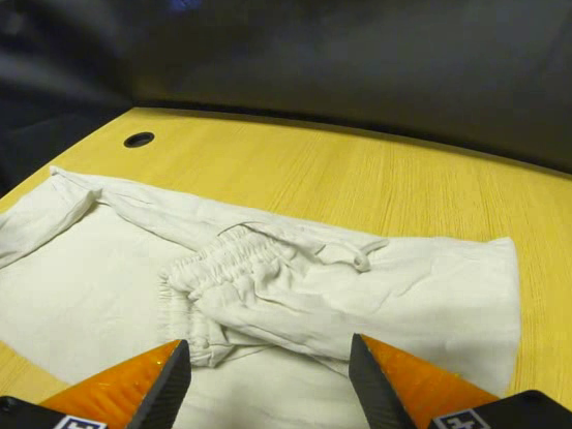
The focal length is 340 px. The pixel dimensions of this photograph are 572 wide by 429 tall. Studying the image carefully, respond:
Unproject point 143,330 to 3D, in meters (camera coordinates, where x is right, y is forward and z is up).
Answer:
(-0.124, 0.257, -0.117)

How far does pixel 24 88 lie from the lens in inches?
19.28

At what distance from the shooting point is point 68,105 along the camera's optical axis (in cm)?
56.0

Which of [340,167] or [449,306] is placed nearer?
[449,306]

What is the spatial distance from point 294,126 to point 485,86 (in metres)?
0.33

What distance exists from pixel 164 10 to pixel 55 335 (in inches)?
20.86

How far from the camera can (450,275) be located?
240 millimetres

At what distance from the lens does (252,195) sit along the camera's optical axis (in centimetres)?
41.9

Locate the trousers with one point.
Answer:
(265,314)

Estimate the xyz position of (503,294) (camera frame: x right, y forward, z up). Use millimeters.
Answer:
(176, 219, -73)

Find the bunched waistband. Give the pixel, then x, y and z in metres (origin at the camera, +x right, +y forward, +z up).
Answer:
[223,273], at (-0.044, 0.231, -0.048)

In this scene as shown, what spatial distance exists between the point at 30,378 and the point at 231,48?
55.3 cm

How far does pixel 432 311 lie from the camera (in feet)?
0.71

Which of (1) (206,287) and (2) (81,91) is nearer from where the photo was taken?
(1) (206,287)

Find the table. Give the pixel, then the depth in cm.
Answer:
(410, 189), 40.9 cm

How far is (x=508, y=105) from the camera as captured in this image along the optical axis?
0.38 m

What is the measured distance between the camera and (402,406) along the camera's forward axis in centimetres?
8.8

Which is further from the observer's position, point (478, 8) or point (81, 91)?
point (81, 91)

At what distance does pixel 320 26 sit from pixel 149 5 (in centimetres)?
27.9

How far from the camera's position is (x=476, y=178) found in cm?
42.1
